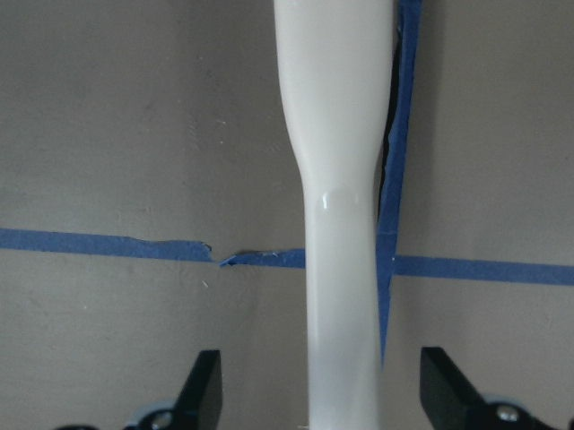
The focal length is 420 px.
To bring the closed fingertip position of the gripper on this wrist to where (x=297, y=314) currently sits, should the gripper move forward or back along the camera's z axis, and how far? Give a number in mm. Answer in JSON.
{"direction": "forward", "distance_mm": 43}

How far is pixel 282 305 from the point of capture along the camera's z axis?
0.20 m

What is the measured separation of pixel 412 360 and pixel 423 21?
0.16 m

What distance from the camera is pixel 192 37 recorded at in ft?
0.60

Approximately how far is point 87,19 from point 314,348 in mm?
168

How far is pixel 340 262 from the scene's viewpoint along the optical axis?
5.18 inches

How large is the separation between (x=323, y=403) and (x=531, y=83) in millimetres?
161

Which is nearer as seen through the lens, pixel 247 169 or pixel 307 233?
pixel 307 233

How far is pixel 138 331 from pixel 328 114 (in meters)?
0.14

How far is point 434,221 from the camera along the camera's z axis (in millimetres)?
194

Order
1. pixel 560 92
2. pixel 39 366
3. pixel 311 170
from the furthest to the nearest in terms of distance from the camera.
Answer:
pixel 39 366 → pixel 560 92 → pixel 311 170

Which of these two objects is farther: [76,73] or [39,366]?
[39,366]

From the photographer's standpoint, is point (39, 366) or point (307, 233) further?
point (39, 366)

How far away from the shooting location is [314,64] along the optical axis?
5.24 inches

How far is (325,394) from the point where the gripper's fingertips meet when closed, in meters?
0.03

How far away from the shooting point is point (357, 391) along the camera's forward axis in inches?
4.93

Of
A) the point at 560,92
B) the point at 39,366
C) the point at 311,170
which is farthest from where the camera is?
the point at 39,366

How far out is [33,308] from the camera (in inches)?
8.09

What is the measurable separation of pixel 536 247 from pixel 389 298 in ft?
0.24

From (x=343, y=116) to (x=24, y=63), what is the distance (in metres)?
0.15

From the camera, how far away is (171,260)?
0.656 ft

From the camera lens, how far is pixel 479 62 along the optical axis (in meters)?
0.18

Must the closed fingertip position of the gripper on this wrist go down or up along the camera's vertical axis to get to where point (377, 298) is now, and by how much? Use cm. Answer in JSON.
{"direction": "up", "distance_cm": 3.1}

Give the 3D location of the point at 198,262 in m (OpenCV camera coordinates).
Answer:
(-0.043, 0.022, 0.200)

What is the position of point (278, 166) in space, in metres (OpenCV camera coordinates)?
(-0.005, -0.023, 0.192)

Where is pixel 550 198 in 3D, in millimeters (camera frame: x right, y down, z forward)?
(121, -8, 191)

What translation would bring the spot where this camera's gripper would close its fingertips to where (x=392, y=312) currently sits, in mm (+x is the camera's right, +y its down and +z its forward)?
(38, -11, 42)
